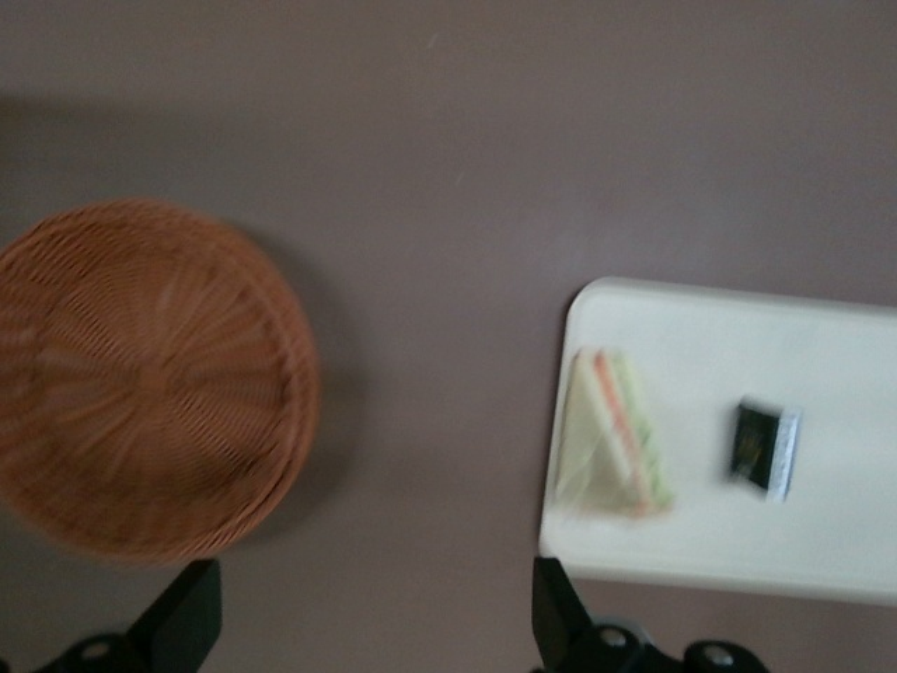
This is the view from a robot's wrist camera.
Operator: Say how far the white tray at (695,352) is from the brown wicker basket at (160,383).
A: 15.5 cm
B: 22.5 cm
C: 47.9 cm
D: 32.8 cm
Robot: C
